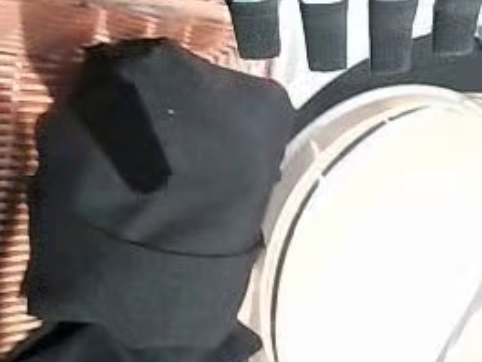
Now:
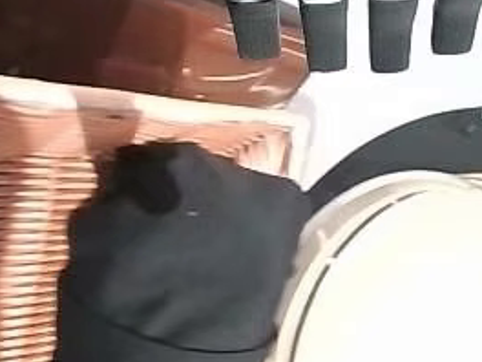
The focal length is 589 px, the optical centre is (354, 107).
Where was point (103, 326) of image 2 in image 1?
[80, 230]
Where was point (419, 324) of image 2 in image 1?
[407, 239]
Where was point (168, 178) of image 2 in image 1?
[143, 76]
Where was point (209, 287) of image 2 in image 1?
[192, 190]
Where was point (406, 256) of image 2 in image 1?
[395, 172]
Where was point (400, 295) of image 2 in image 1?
[389, 210]
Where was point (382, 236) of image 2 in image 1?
[371, 152]
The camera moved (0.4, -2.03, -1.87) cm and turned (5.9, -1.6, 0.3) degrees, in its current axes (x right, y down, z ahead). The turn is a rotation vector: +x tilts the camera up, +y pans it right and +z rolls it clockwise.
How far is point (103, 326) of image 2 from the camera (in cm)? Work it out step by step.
Match in image 1: (80, 230)
Lens distortion: small
With the camera's turn undone = (80, 230) rotated by (-5.9, 1.6, -0.3) degrees = (93, 294)
Disparity in y = 294 - 326 = -32 px
Pixels from centre = 294 - 107 = 187 px
Depth = (focal length × move down - pixels from centre × move ahead) / disparity = (589 × (-2.03) - 187 × (-1.87)) / (-32) = (-1195.67 - (-349.69)) / (-32) = -845.98 / (-32) = 26.4 cm
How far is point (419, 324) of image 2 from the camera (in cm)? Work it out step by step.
Match in image 1: (407, 239)
Lens distortion: small
With the camera's turn undone = (407, 239) rotated by (-5.9, 1.6, -0.3) degrees = (426, 305)
Disparity in y = 305 - 324 = -19 px
Pixels from centre = 305 - 107 = 198 px
Depth = (focal length × move down - pixels from centre × move ahead) / disparity = (589 × (-2.03) - 198 × (-1.87)) / (-19) = (-1195.67 - (-370.26)) / (-19) = -825.41 / (-19) = 43.4 cm
